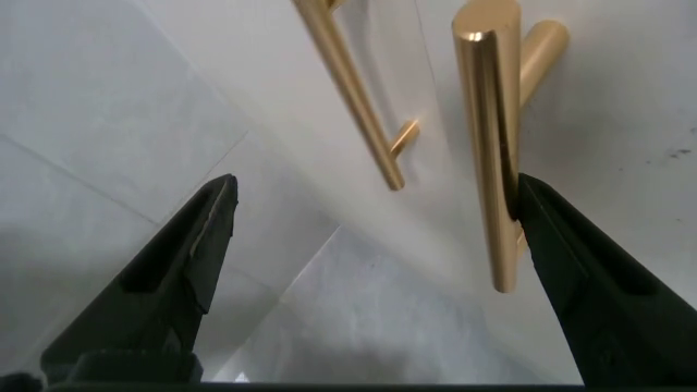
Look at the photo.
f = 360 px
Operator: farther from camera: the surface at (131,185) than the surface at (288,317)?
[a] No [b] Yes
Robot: a
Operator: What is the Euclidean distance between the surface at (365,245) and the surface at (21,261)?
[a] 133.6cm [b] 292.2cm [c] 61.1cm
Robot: c
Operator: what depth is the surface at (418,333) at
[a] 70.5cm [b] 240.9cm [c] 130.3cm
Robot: a
